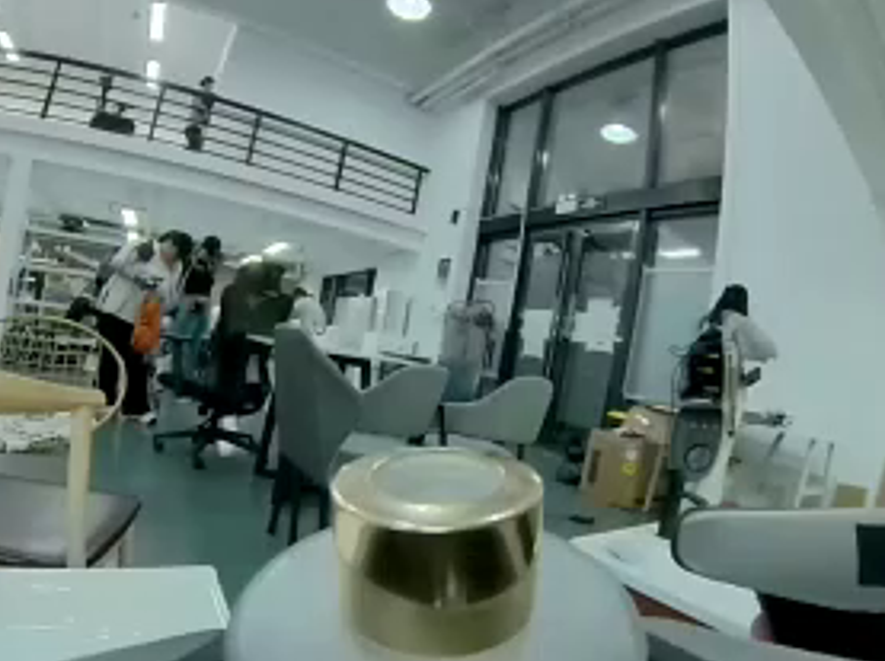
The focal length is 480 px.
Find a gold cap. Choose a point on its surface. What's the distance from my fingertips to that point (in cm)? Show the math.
Where the fingertips would meet: at (469, 619), depth ≈ 11.0 cm
Gold cap: at (436, 534), depth ≈ 5.4 cm
Ahead = object depth − fingertip depth = 5.4 − 11.0 = -5.6 cm
Right of the fingertips ≈ -0.8 cm
Down from the fingertips ≈ -3.8 cm
Straight-line distance = √(ahead² + right² + down²) = √((-5.6)² + (-0.8)² + (-3.8)²) = 6.8 cm
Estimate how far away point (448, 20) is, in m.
5.253
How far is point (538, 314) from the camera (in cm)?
536.6
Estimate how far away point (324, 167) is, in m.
6.109
